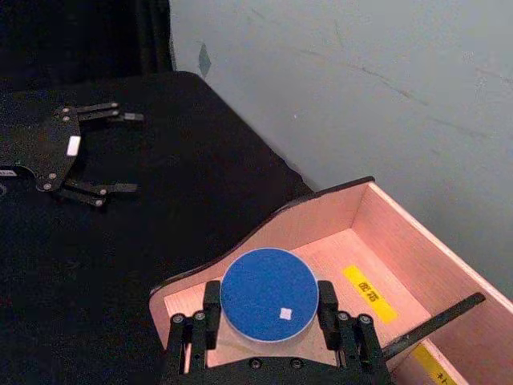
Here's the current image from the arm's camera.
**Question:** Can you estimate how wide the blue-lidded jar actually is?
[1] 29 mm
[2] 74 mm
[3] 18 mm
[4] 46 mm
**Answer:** 4

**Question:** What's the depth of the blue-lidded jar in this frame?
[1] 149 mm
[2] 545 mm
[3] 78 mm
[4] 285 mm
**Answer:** 1

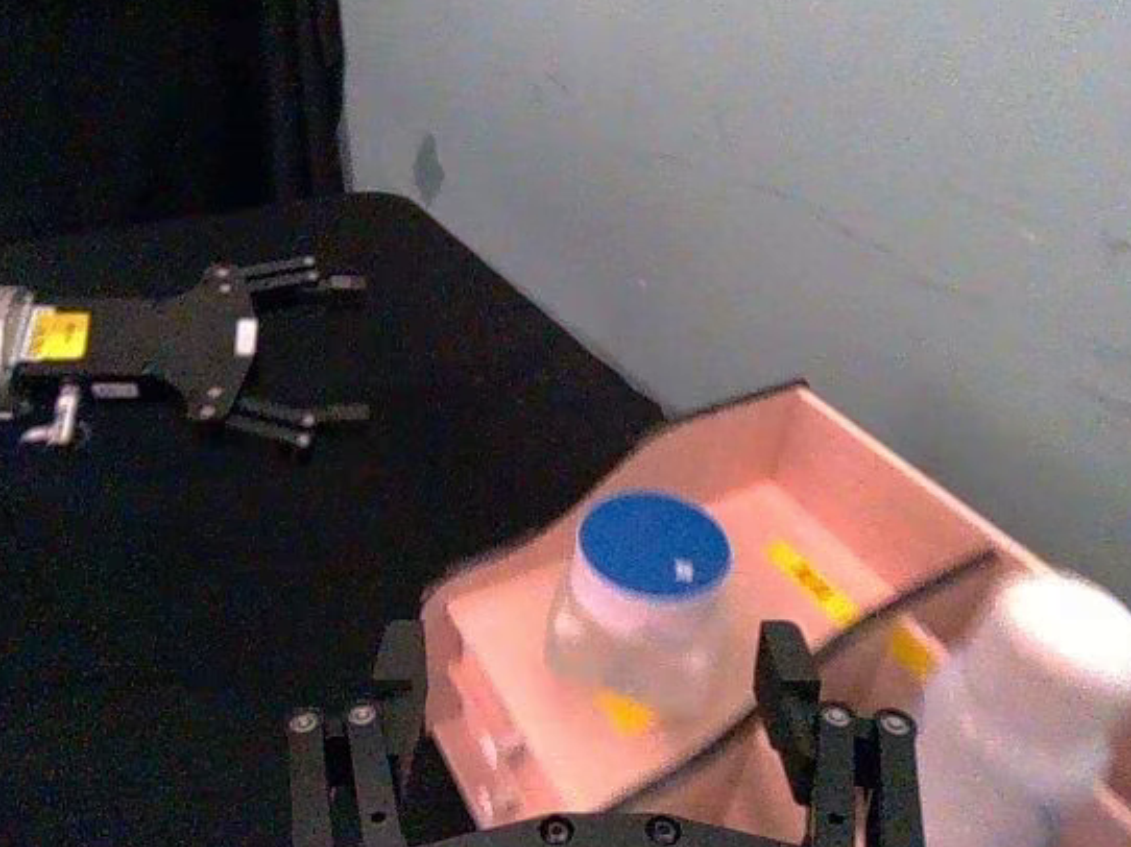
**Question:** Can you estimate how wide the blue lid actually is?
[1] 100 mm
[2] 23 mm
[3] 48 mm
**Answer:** 3

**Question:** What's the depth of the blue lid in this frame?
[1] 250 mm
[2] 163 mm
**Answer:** 1

